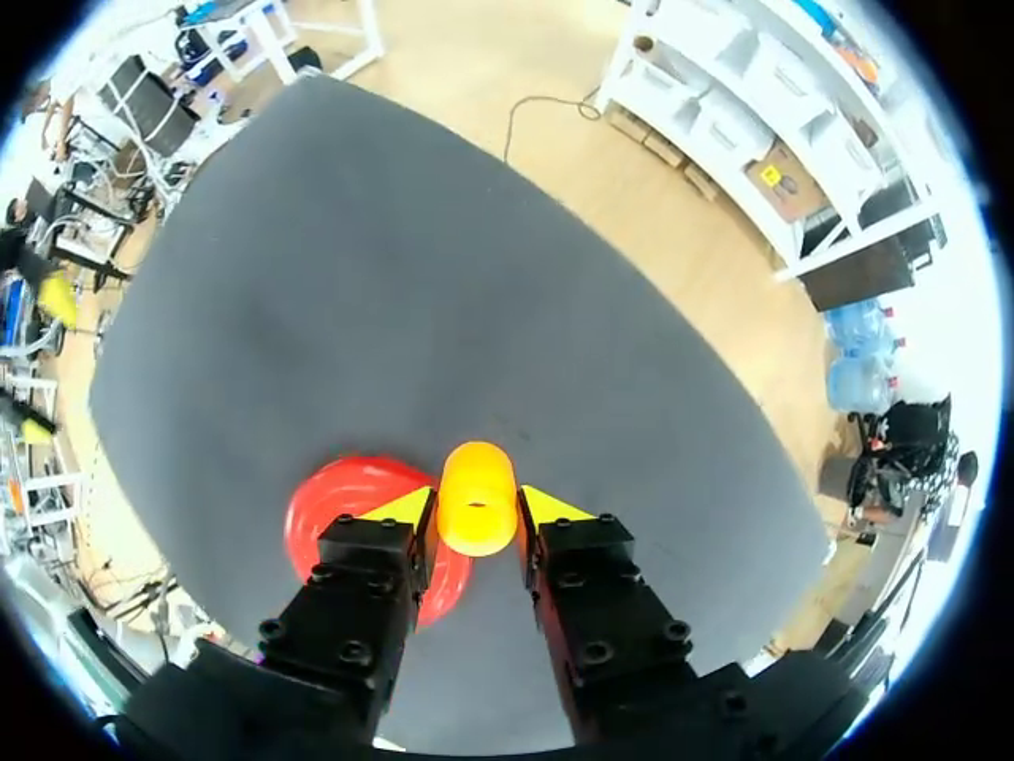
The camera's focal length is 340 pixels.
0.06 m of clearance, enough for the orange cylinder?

Yep.

